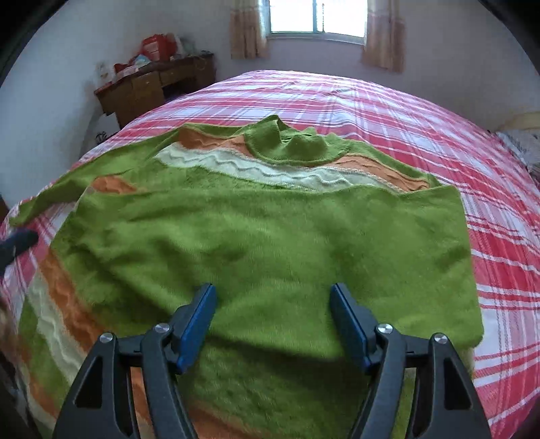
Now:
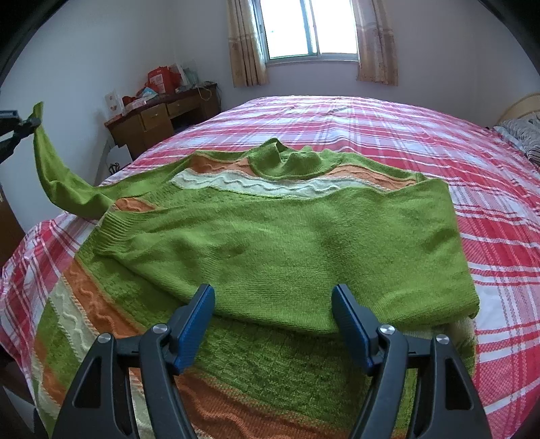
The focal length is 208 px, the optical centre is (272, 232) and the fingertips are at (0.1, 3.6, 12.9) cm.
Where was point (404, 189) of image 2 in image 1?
[418, 193]
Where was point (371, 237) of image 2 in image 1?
[385, 251]
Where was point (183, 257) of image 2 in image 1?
[169, 262]
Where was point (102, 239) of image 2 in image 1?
[77, 228]
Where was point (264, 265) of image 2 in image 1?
[265, 278]
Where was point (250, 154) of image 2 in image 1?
[246, 131]
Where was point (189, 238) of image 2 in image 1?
[175, 236]
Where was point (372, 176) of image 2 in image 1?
[383, 172]
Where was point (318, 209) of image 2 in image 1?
[327, 208]
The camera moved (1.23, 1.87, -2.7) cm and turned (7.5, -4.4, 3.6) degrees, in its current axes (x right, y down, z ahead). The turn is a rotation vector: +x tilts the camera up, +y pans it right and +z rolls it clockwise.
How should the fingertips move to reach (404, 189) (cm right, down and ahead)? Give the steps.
Same point in image 1: (418, 193)
Lens distortion: too large to triangulate
Depth by eye ≈ 18.1 cm
Right of the camera ≈ 13.6 cm
Down from the camera ≈ -4.4 cm
From the fingertips = (right, down, depth) - fingertips = (13.6, -4.4, 18.1) - (0.1, 3.6, 12.9) = (13.5, -8.0, 5.2) cm
Between the fingers? no
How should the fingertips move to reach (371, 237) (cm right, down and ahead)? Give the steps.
Same point in image 1: (385, 251)
Lens distortion: too large to triangulate
Depth by eye ≈ 14.3 cm
Right of the camera ≈ 7.4 cm
Down from the camera ≈ 0.4 cm
From the fingertips = (right, down, depth) - fingertips = (7.4, 0.4, 14.3) - (0.1, 3.6, 12.9) = (7.3, -3.2, 1.4) cm
Between the fingers? no
